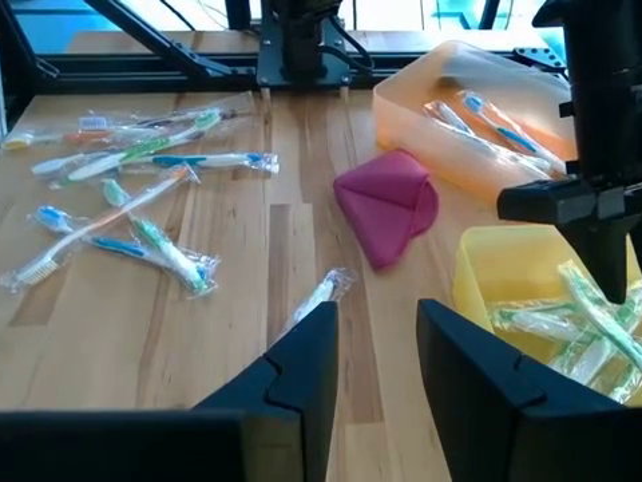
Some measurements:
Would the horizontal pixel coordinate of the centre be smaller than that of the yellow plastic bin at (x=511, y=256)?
Yes.
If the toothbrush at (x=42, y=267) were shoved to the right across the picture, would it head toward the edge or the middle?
The middle.
